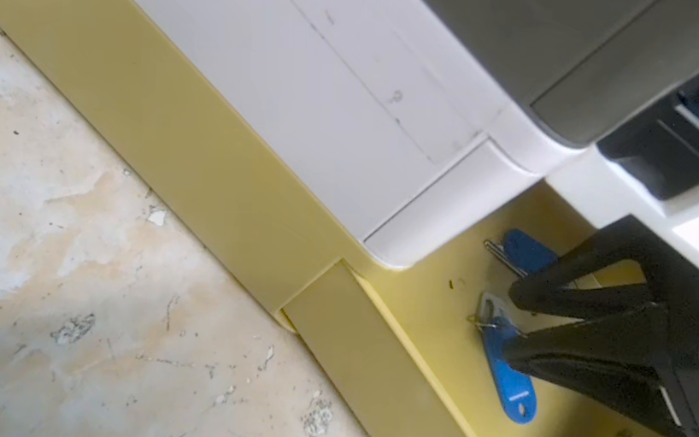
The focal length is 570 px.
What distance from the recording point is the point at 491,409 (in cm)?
27.0

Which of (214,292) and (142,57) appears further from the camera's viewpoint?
(214,292)

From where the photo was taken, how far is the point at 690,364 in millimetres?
187

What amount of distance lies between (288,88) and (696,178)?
113mm

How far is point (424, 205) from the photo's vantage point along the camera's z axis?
0.156 m

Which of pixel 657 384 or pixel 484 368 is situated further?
pixel 484 368

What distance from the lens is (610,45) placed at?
106mm

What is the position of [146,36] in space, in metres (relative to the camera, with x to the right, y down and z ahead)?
(-0.065, -0.054, 0.180)

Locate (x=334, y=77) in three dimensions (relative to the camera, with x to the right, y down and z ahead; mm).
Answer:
(-4, -34, 147)

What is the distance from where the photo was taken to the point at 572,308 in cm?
25.9

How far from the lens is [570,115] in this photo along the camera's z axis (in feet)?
0.386

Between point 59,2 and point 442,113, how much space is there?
0.146 m

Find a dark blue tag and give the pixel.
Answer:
(528, 247)

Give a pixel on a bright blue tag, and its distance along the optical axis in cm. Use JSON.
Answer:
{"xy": [513, 389], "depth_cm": 27.5}

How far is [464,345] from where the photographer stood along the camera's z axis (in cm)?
27.5

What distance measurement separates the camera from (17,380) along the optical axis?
7.33 inches

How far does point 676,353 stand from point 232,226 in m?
0.157

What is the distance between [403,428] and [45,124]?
179 millimetres

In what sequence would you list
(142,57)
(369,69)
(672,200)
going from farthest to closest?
(142,57) → (672,200) → (369,69)
